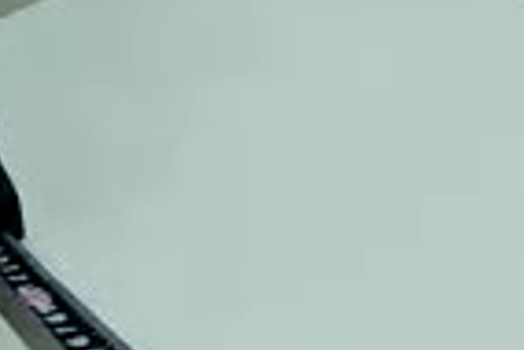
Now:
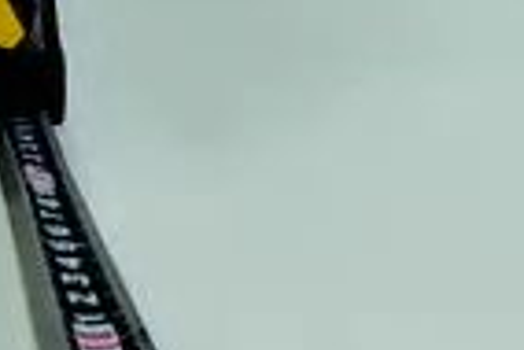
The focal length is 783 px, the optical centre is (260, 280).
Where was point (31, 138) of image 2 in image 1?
[7, 259]
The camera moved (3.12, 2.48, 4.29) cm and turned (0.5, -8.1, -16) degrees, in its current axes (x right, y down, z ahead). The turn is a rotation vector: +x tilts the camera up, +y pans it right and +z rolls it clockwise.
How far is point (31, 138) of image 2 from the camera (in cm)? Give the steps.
Same point in image 1: (7, 259)
Lens distortion: too large to triangulate
Depth by eye: about 28.7 cm
